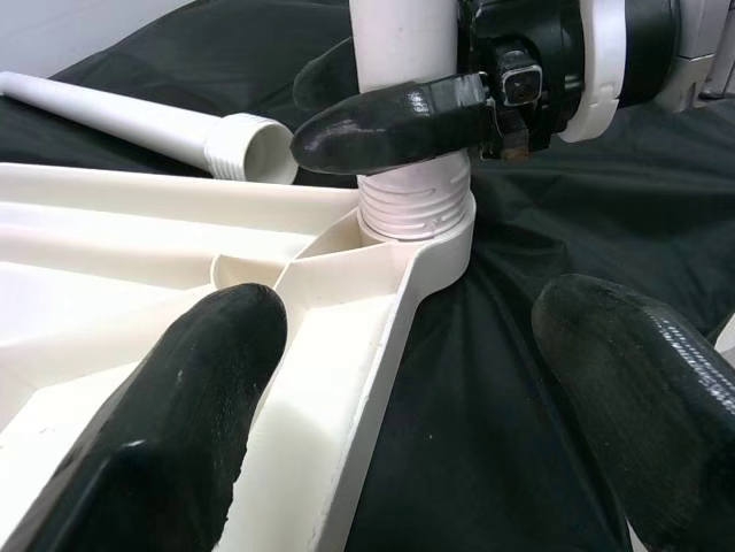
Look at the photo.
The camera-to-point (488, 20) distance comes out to 14 centimetres.
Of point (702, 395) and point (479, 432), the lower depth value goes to point (702, 395).
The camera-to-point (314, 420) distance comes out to 17 centimetres.
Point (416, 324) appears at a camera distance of 23 centimetres.
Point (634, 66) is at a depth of 15 centimetres.
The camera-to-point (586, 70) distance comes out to 15 centimetres.
